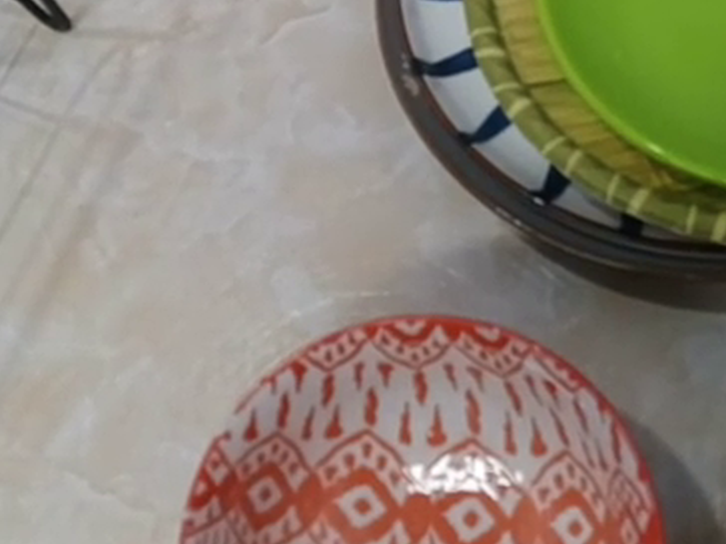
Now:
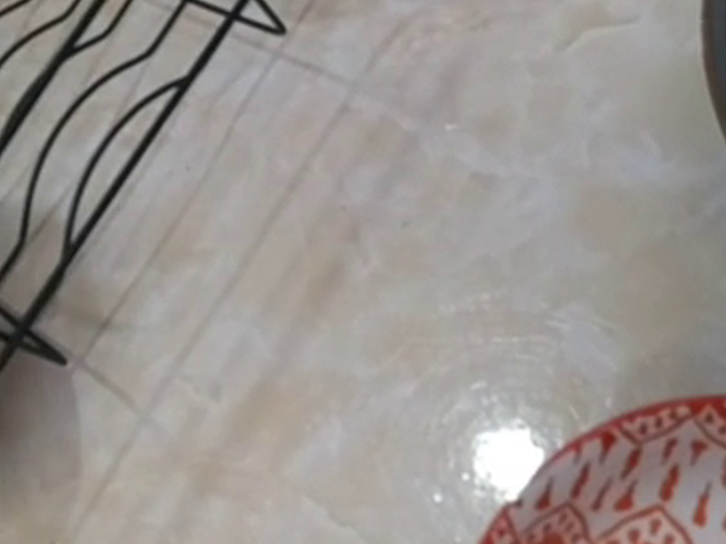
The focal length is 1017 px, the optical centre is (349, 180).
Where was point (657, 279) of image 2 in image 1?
[358, 235]
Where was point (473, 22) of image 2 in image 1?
[185, 26]
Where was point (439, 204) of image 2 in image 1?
[164, 192]
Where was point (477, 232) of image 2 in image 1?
[199, 213]
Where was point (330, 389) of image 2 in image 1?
[81, 372]
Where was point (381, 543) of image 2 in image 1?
[139, 503]
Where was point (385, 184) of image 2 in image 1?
[116, 181]
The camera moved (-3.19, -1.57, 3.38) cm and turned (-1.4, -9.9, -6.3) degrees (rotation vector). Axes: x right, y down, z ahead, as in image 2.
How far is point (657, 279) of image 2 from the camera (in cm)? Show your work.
In image 1: (358, 235)
Lens distortion: too large to triangulate
Depth ≈ 28.6 cm
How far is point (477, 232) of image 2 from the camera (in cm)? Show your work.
In image 1: (199, 213)
Lens distortion: small
Without the rotation = (199, 213) rotated by (1.4, 9.9, 6.3) degrees = (374, 181)
Disparity in x = 374 - 477 = -103 px
Pixels from centre = 374 - 349 = 25 px
Depth = (focal length × move right - pixels from centre × move ahead) / disparity = (1017 × (-3.19) - 25 × 3.38) / (-103) = (-3244.23 - 84.5) / (-103) = -3328.73 / (-103) = 32.3 cm
